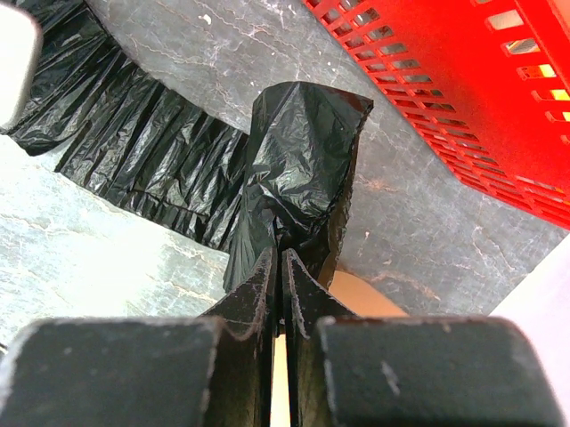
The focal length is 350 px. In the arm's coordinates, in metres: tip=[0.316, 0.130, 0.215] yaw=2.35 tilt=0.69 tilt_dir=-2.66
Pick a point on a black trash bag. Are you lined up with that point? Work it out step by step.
Black trash bag: at (307, 124)
Where the gripper would land if lowered vertically: (230, 186)
Gap right in the image ≈ 0.017 m
Gap up in the image ≈ 0.054 m
Image right, in the arm's axes = (cos(yaw), sin(yaw)) = (cos(2.35), sin(2.35)) = (-0.703, 0.711)
Image up, in the arm's axes = (-sin(yaw), cos(yaw)) = (-0.711, -0.703)
Move = gap right × image right + gap up × image up = 0.017 × (-0.703, 0.711) + 0.054 × (-0.711, -0.703) = (-0.050, -0.026) m
Goal = tip + move = (0.316, 0.130) + (-0.050, -0.026) = (0.266, 0.104) m
Length of the move = √((-0.050)² + (-0.026)²) = 0.056 m
Lined up (within 0.02 m)? 0.056 ≥ 0.02, so no
